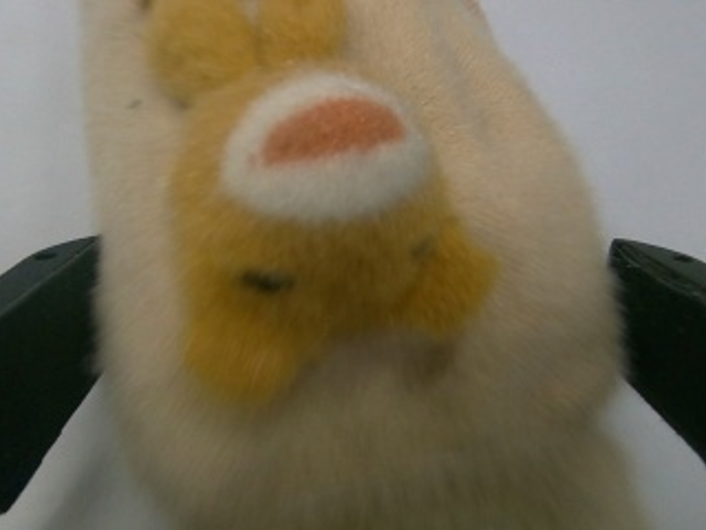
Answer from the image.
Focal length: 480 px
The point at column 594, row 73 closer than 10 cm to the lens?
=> No
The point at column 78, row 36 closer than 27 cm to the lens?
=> Yes
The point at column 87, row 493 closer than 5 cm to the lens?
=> No
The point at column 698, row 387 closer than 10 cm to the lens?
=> Yes
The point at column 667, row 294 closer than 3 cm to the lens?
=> No
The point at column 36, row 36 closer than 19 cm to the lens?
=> Yes
